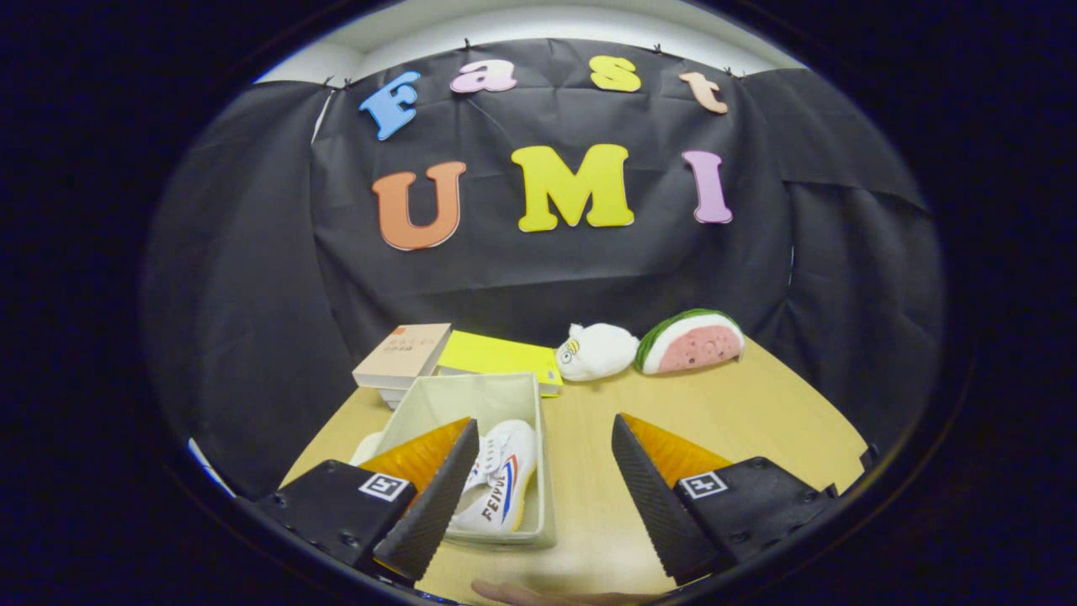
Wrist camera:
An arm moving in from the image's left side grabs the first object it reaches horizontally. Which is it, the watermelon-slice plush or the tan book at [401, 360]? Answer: The tan book.
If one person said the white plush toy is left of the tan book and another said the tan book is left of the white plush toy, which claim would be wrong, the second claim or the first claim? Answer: The first claim.
